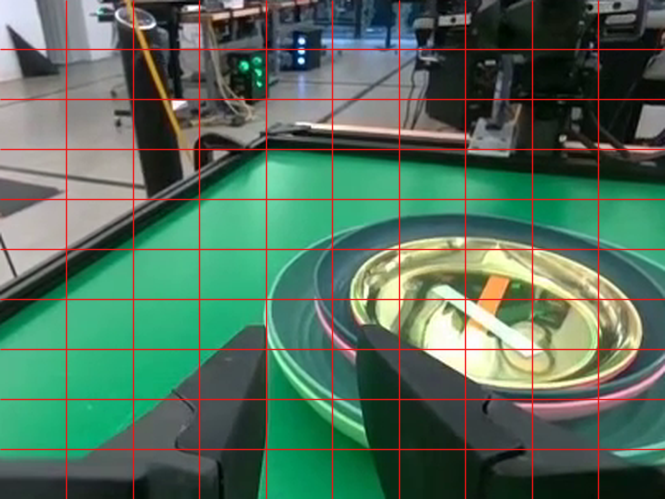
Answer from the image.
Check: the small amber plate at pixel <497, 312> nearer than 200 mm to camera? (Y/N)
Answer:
N
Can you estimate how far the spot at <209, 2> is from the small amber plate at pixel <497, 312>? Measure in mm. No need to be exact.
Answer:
Roughly 4334 mm
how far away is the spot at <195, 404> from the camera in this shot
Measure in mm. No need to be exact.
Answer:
Roughly 67 mm
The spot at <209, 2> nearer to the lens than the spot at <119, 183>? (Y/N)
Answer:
N
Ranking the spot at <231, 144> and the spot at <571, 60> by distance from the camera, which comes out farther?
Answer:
The spot at <231, 144>
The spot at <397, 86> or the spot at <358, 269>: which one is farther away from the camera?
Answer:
The spot at <397, 86>
